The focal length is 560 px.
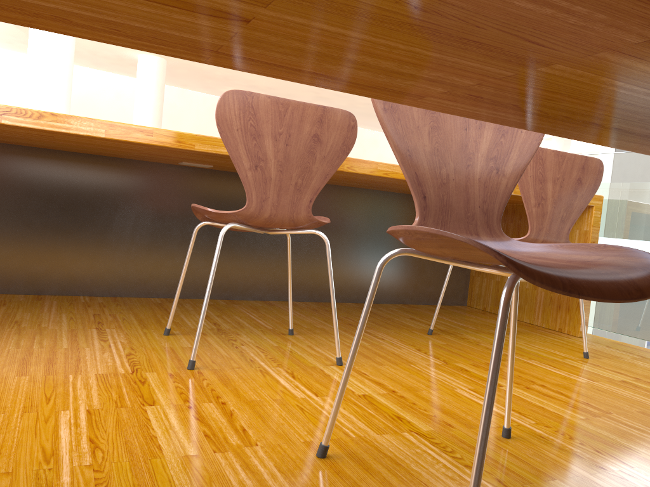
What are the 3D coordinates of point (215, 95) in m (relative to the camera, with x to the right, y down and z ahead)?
(-2.08, -2.81, 10.67)

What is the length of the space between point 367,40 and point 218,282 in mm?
2051

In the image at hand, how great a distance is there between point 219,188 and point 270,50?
191cm

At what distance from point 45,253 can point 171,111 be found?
346 inches

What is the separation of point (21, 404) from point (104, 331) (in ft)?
2.06

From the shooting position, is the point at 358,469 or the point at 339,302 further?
the point at 339,302

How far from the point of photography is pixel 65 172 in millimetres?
2150

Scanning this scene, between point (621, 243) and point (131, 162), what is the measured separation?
80.8 inches

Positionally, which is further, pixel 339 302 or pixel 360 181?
pixel 339 302

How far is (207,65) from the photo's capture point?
8.87 meters

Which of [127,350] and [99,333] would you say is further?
[99,333]

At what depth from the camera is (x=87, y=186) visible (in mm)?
2186

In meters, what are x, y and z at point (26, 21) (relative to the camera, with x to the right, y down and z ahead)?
(-0.28, -0.21, 0.52)

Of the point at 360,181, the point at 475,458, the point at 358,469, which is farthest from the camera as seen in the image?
the point at 360,181

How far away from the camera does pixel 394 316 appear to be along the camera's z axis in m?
2.47

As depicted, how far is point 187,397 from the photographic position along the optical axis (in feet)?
3.86

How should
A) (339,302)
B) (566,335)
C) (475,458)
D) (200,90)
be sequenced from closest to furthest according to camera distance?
(475,458) → (566,335) → (339,302) → (200,90)

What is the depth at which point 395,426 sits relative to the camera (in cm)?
113

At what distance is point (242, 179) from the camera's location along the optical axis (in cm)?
142

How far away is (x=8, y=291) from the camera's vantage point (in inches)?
82.8

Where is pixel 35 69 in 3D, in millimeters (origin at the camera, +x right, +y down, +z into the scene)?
(-2870, -1726, 5576)

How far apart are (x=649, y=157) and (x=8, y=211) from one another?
2.51 m

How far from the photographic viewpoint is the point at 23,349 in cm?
141
